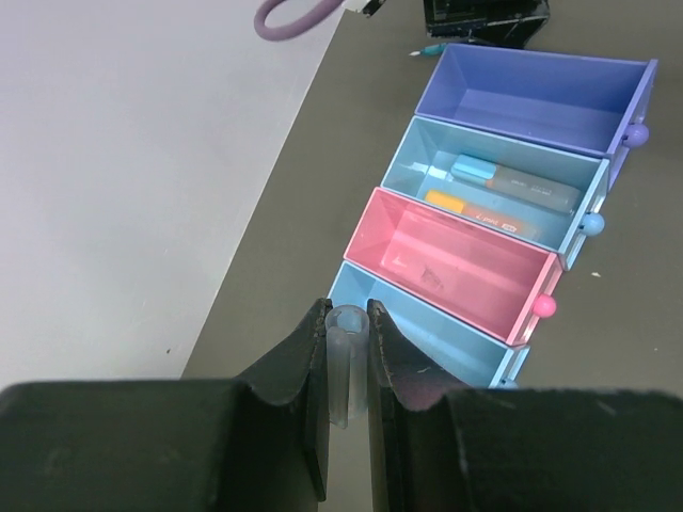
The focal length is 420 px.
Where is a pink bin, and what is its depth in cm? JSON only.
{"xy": [487, 277], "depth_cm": 38.9}
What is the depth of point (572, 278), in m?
0.356
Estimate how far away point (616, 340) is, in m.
0.332
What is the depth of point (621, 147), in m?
0.326
